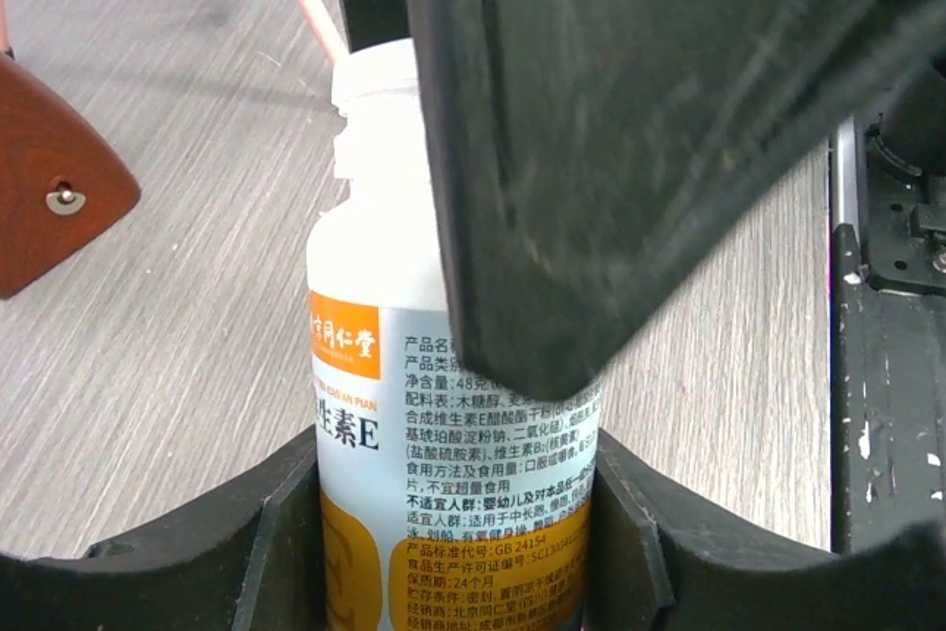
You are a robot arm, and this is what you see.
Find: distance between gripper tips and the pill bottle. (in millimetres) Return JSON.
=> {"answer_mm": 58}
